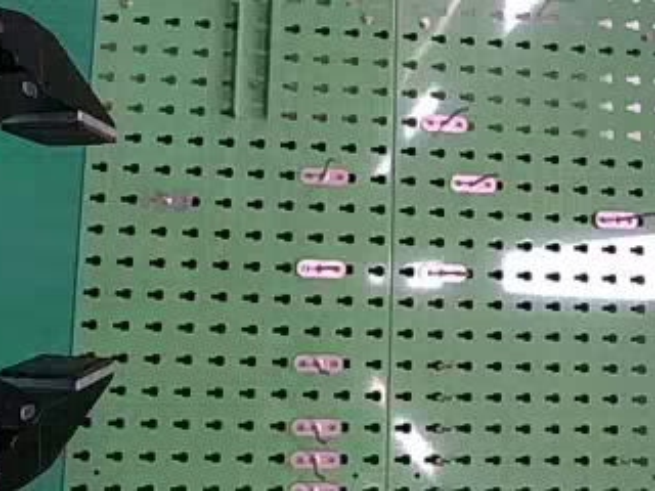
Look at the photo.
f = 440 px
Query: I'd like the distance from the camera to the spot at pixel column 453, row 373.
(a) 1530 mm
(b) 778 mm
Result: (b)
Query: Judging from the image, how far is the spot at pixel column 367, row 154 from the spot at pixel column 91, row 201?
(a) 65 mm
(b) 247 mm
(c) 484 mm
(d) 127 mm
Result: (c)
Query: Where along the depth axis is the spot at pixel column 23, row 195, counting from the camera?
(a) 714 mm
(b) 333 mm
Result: (a)
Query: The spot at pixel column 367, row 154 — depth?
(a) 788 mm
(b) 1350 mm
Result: (a)
